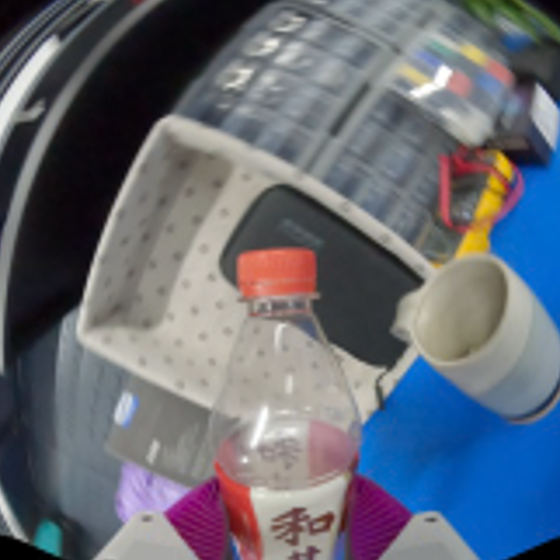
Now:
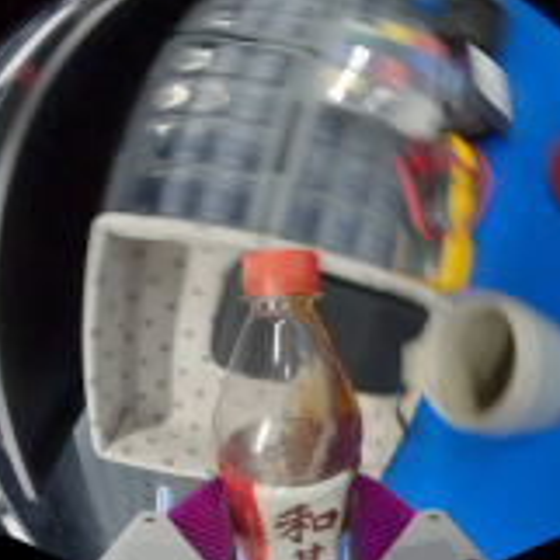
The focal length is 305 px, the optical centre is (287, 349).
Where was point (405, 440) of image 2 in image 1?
[379, 411]
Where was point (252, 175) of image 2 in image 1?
[307, 130]
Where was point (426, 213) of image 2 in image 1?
[454, 209]
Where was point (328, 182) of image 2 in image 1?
[373, 157]
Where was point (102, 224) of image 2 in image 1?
[164, 124]
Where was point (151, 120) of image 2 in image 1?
[235, 60]
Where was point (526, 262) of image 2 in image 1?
[536, 270]
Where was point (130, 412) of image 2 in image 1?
[123, 309]
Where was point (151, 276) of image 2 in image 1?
[187, 188]
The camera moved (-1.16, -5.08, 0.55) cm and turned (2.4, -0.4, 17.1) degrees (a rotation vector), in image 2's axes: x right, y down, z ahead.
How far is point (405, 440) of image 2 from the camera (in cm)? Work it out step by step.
In image 1: (379, 411)
Lens distortion: too large to triangulate
Depth: about 32.6 cm
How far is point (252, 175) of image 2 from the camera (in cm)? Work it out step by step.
In image 1: (307, 130)
Lens distortion: too large to triangulate
Depth: about 29.2 cm
